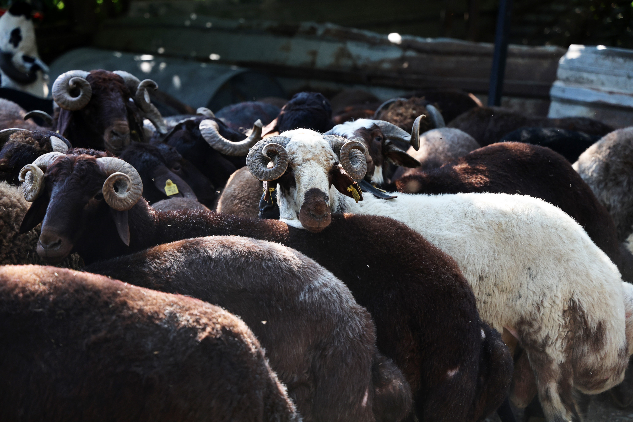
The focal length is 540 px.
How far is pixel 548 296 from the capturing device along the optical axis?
3279mm

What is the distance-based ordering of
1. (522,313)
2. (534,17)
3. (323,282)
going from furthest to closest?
1. (534,17)
2. (522,313)
3. (323,282)

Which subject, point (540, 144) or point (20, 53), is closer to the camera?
point (540, 144)

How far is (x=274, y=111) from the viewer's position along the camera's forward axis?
716 cm

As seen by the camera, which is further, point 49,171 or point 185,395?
point 49,171

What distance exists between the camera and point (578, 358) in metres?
3.28

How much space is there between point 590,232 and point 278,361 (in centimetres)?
303

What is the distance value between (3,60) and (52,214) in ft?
21.7

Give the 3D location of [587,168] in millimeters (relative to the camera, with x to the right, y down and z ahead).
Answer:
(2579, -407, 5133)

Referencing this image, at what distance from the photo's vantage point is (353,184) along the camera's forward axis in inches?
139

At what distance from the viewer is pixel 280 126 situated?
504 centimetres

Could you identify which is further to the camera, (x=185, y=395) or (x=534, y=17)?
(x=534, y=17)

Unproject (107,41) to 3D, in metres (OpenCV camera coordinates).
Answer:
(-5.06, -4.10, 13.06)

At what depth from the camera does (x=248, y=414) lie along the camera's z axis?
2.13 m

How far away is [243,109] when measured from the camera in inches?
278

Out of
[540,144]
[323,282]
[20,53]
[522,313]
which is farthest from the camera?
[20,53]

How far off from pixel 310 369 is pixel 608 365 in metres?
2.01

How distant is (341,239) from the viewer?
3.14 meters

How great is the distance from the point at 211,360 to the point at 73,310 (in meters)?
0.57

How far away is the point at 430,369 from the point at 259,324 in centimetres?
98

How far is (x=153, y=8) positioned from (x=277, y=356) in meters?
13.9

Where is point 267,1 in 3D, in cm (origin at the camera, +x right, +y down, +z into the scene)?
(-132, -566, 1459)

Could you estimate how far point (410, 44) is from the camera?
10156mm
